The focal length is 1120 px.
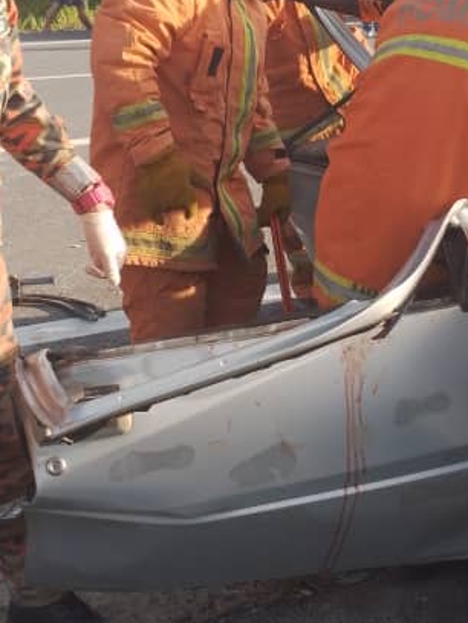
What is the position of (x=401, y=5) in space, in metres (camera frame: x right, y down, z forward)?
(0.35, -0.63, 2.28)

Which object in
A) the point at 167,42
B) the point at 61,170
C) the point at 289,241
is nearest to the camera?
the point at 61,170

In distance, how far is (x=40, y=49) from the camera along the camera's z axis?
1537 centimetres

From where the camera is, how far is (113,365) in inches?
82.3

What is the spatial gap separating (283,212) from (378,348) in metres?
1.75

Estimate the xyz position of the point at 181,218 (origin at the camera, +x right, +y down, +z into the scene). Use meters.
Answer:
(-0.14, -0.26, 3.13)

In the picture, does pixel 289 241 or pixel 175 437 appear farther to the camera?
pixel 289 241

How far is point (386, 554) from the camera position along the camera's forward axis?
2222 millimetres

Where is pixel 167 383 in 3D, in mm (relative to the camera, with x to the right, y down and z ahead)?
(-112, 122, 1947)

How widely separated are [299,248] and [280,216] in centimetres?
25

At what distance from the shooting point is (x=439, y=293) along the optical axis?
2101mm

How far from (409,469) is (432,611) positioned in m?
0.74

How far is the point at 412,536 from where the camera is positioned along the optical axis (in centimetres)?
219

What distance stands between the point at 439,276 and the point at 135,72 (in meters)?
1.18

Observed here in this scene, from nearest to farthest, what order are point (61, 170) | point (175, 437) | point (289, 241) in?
point (175, 437)
point (61, 170)
point (289, 241)

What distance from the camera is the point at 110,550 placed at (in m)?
2.12

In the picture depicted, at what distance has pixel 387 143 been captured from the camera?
2.21 meters

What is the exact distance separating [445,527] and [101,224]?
964 mm

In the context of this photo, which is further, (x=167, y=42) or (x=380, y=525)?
(x=167, y=42)

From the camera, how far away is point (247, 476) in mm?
2063

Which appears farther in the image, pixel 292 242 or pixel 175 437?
pixel 292 242

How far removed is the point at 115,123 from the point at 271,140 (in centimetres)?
71

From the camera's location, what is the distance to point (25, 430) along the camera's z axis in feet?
7.18
